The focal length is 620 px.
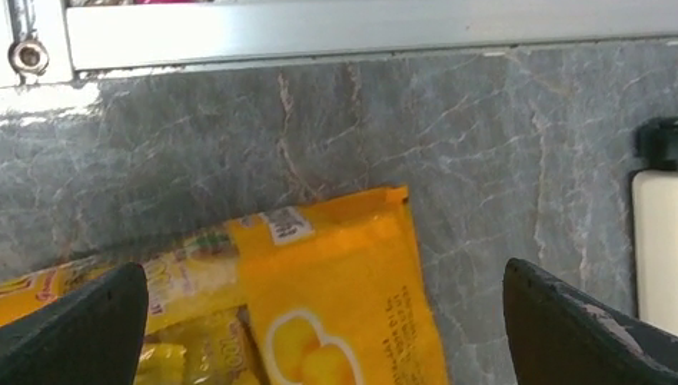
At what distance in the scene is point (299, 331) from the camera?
169 millimetres

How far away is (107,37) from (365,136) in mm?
99

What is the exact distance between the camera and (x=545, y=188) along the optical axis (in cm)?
26.2

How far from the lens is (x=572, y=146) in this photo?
26.3cm

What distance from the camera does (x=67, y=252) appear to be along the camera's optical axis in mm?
212

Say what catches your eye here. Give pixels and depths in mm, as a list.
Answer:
- bag (344,357): 172 mm

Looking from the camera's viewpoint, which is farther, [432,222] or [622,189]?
[622,189]

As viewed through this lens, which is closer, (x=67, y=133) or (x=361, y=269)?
(x=361, y=269)

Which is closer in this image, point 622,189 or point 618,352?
point 618,352

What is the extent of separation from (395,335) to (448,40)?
122 mm

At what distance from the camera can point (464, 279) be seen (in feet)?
0.843

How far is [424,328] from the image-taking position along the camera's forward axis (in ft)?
0.626

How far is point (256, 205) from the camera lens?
0.229m

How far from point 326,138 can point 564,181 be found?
106 millimetres

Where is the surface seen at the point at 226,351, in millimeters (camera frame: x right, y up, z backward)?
(-30, -43, -166)

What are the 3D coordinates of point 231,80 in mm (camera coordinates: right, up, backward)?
(-39, 40, -220)

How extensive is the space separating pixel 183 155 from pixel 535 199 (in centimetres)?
14.5

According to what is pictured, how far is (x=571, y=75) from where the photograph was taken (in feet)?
0.849
